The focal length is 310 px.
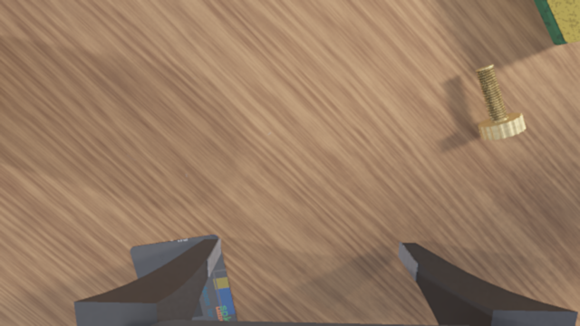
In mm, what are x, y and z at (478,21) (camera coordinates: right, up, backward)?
(96, 72, -156)

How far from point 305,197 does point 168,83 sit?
0.10 metres

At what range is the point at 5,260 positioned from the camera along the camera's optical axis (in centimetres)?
18.5

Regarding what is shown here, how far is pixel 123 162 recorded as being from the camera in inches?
6.77

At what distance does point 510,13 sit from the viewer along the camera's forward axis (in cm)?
15.5

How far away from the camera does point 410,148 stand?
0.554 ft

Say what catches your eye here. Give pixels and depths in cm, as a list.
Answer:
- bolt (496, 109): 15.2 cm

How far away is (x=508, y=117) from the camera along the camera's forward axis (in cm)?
15.4

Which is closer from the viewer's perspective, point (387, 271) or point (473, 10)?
point (473, 10)

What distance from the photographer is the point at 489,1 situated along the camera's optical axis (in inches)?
6.05

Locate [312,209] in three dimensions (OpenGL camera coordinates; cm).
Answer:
(1.3, -2.7, -17.7)

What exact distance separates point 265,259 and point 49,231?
0.13 metres

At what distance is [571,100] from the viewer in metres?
0.16

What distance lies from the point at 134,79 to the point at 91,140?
0.04 m

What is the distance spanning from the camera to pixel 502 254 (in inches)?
7.13

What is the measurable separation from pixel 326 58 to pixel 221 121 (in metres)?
0.07

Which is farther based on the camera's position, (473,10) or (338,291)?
(338,291)

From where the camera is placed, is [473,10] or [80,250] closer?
[473,10]
